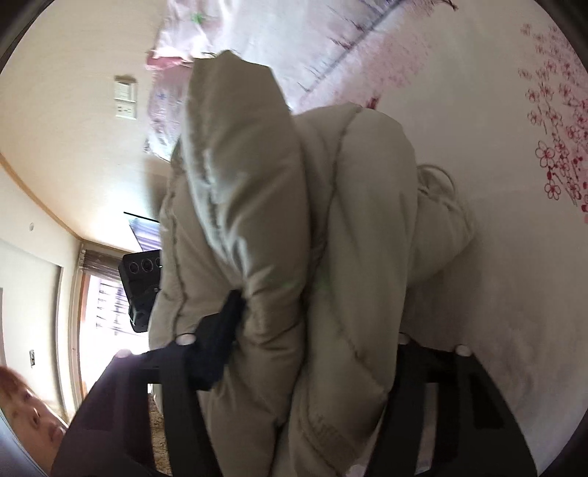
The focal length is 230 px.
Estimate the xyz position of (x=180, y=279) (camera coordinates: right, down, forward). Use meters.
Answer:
(-0.060, 0.022, 0.108)

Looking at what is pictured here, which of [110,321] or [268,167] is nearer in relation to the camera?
[268,167]

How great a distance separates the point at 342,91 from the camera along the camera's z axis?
0.24 metres

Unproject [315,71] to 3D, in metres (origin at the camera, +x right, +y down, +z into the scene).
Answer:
(0.035, -0.263, 0.284)

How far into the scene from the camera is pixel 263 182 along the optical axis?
7.6cm

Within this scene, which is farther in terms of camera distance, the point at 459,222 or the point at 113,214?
the point at 113,214

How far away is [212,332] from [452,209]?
118mm

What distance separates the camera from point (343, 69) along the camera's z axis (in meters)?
0.25

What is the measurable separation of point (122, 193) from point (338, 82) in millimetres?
1369

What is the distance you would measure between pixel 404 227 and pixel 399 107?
0.14 meters

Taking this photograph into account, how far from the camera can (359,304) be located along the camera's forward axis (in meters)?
0.07

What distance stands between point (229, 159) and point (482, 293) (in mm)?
125

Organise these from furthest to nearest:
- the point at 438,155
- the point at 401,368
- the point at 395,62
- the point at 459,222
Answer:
the point at 395,62 > the point at 438,155 > the point at 459,222 > the point at 401,368

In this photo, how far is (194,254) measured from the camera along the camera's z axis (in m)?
0.11

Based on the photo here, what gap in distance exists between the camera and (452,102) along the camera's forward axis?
0.336ft

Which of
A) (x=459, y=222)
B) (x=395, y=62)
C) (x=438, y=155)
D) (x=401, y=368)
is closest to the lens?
(x=401, y=368)

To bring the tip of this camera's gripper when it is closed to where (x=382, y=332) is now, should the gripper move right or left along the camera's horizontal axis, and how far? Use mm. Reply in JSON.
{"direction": "right", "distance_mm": 29}

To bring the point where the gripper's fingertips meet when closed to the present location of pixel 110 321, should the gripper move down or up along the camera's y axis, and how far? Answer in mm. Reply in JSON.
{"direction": "down", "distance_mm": 1335}

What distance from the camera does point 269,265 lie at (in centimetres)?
7.9

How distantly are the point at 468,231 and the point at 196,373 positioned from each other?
0.13 metres

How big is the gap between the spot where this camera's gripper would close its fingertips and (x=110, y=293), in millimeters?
3762

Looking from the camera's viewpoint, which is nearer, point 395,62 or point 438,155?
point 438,155

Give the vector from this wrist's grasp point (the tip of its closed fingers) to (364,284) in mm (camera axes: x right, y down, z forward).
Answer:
(23, -21, -57)

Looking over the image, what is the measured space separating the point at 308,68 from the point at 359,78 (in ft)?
0.39

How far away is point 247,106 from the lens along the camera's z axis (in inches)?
2.90

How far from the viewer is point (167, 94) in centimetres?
40.8

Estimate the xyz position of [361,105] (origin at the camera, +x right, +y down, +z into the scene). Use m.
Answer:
(0.070, -0.137, 0.196)
